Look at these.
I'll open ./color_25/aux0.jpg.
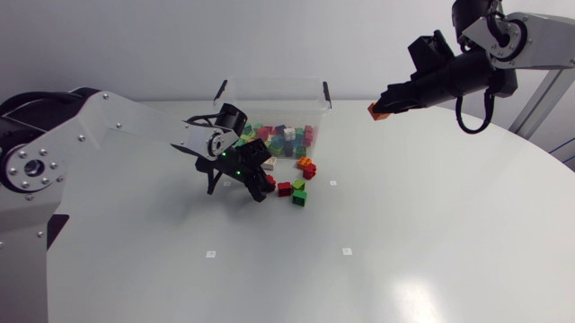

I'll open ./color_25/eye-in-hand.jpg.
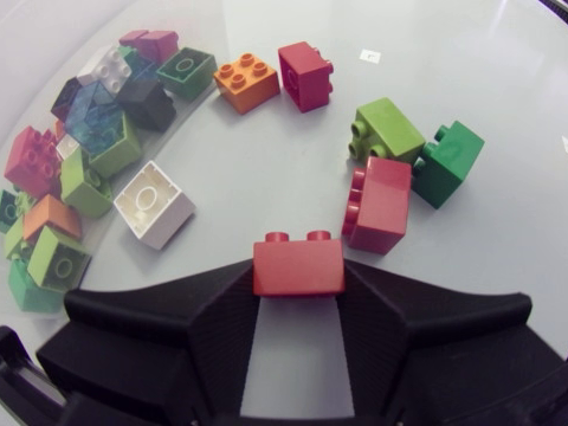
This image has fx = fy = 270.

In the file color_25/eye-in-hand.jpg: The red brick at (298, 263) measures 19 mm across.
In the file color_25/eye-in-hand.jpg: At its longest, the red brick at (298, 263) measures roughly 32 mm.
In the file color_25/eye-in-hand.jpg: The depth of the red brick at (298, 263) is 90 mm.
